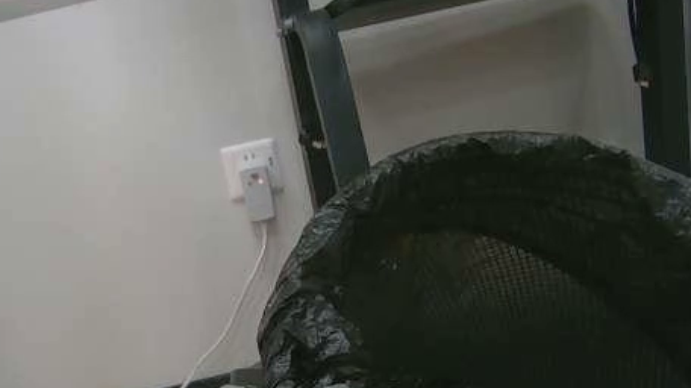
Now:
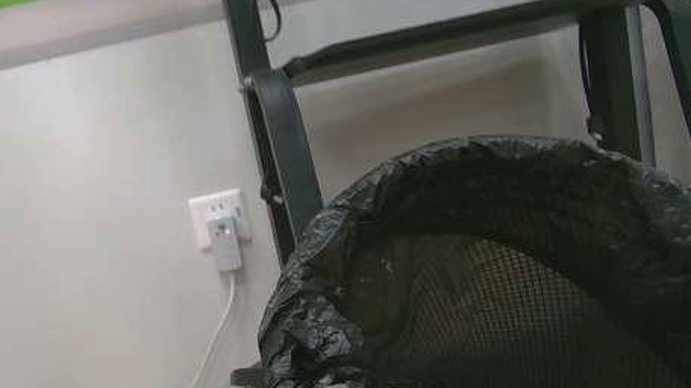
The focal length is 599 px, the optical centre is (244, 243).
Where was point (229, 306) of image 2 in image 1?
[260, 259]
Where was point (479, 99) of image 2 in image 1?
[520, 46]
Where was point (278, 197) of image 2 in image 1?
[318, 143]
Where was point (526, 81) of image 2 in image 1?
[570, 27]
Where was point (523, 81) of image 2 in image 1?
[566, 27]
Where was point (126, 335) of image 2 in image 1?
[159, 285]
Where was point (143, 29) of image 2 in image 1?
out of view
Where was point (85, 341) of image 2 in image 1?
[118, 290]
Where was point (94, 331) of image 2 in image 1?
[127, 280]
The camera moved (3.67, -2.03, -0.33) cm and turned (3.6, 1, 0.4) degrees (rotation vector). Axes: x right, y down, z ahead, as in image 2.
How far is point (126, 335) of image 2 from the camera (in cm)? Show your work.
Same point in image 1: (159, 285)
Lens distortion: small
Without the rotation = (159, 285) rotated by (-3.6, -1, -0.4) degrees = (148, 324)
Shift in x = 148 - 126 = 22 px
Pixels from centre = 148 - 244 = -96 px
Depth = (focal length * move right - pixels from centre * move ahead) / shift = (599 * 3.67 - (-96) * (-0.33)) / 22 = (2198.33 - 31.68) / 22 = 2166.65 / 22 = 98.5 cm
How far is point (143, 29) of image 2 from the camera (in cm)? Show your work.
Same point in image 1: out of view, so can't triangulate
Estimated depth ≈ 89.1 cm
